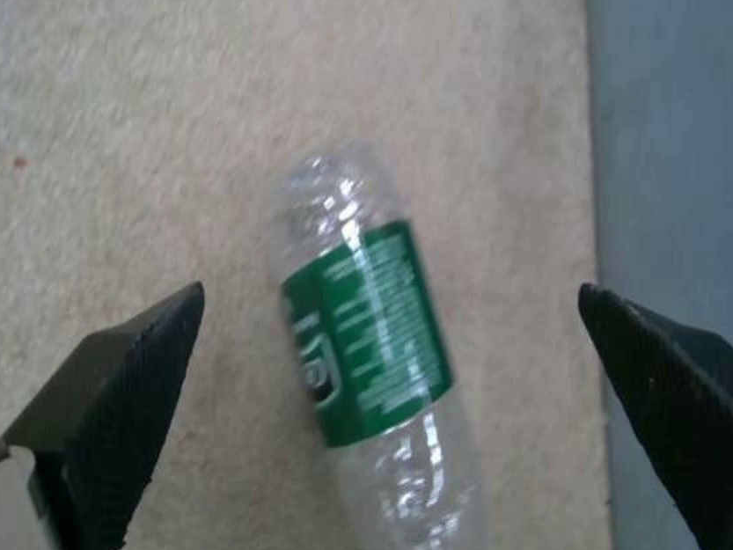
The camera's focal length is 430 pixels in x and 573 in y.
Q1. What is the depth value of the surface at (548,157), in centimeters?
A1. I'd estimate 37.0 centimeters.

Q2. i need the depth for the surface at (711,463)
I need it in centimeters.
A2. It's roughly 8.1 centimeters from the lens.

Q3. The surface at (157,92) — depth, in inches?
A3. 7.3 inches or so.

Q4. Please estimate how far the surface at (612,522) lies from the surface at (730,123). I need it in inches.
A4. The distance is about 8.5 inches.

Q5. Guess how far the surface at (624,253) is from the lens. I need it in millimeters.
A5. It's 350 millimeters away.

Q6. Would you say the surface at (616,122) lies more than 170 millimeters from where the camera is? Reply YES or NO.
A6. YES.

